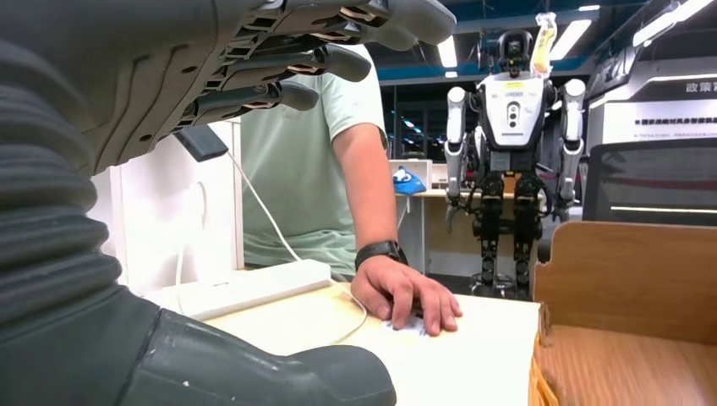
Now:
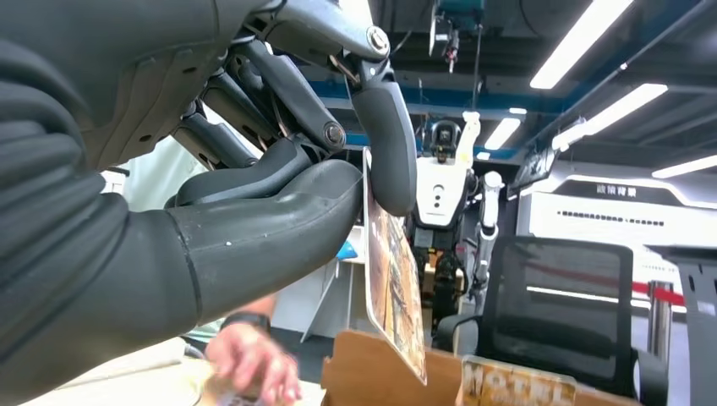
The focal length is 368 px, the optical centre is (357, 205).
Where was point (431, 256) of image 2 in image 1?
[509, 180]
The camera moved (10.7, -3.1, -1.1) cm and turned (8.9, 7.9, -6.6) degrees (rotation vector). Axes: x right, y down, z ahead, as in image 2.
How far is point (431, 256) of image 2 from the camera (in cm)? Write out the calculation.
Same point in image 1: (509, 180)
Lens distortion: small
Without the rotation = (509, 180) rotated by (-8.9, -7.9, 6.6) degrees = (452, 251)
Parallax in x = 452 - 431 = 21 px
Pixels from centre = 452 - 357 = 95 px
Depth = (focal length × move right - pixels from centre × move ahead) / parallax = (368 × 10.7 - 95 × (-1.1)) / 21 = (3937.6 - (-104.5)) / 21 = 4042.1 / 21 = 192.5 cm
